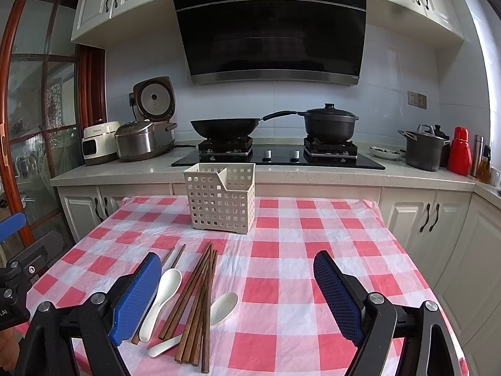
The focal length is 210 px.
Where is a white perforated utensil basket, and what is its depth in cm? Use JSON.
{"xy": [220, 191], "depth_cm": 45.7}
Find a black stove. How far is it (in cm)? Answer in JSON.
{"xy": [241, 150], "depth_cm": 86.4}
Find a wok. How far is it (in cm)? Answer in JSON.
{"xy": [237, 127], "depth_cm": 81.4}
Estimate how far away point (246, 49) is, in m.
0.852
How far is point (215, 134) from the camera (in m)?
0.847
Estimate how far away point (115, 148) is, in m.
1.023
